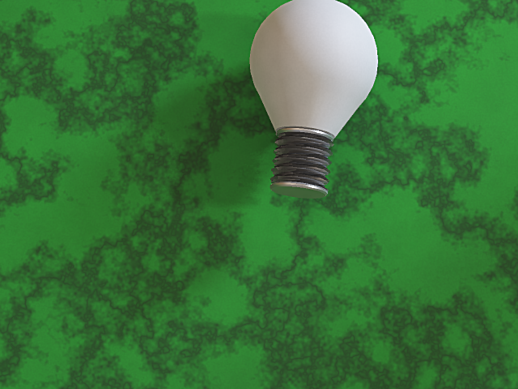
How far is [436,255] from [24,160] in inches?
7.48

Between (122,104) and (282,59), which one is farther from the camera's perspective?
(122,104)

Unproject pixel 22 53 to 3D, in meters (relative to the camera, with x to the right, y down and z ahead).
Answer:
(-0.108, -0.064, 0.677)

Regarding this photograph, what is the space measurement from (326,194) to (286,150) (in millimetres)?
26

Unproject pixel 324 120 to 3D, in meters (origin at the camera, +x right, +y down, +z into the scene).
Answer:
(0.028, -0.031, 0.628)

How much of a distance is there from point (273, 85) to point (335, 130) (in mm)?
33

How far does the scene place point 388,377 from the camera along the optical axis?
649mm

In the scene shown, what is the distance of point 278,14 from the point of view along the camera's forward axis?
633mm

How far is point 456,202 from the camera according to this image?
66.4cm

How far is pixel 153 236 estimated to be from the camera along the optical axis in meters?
0.66

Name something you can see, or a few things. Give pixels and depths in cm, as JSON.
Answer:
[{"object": "bulb", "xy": [311, 86], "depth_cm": 62.2}]

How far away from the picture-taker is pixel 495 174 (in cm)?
66.6

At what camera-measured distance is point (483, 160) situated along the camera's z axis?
0.67m

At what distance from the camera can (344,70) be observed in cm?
62.2

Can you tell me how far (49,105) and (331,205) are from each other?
13.6 cm

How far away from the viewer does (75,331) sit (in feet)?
2.14
